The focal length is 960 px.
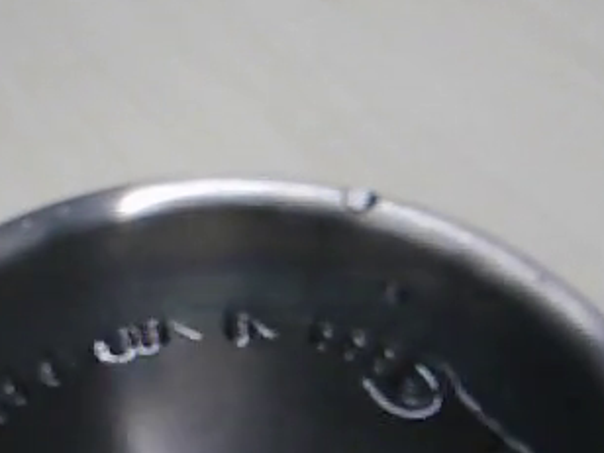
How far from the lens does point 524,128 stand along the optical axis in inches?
10.95

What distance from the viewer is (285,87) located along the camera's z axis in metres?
0.29

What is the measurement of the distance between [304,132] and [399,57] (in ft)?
0.17

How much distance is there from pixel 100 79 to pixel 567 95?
0.14 metres

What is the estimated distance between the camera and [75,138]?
26.8cm

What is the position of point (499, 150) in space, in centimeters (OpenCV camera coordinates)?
(5.2, -2.0, 27.0)

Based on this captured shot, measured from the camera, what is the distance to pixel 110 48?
1.010 ft

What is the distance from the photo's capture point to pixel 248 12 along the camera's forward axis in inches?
12.92

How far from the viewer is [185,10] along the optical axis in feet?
1.08

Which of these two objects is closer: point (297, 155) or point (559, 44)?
point (297, 155)

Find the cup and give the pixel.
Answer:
(230, 420)

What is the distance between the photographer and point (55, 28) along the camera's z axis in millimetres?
317

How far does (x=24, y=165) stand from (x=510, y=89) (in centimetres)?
14.2

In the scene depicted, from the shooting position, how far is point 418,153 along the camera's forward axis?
267 mm

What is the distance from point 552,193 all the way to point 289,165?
0.07 meters

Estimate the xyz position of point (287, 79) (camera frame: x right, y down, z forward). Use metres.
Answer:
(-0.005, -0.044, 0.296)
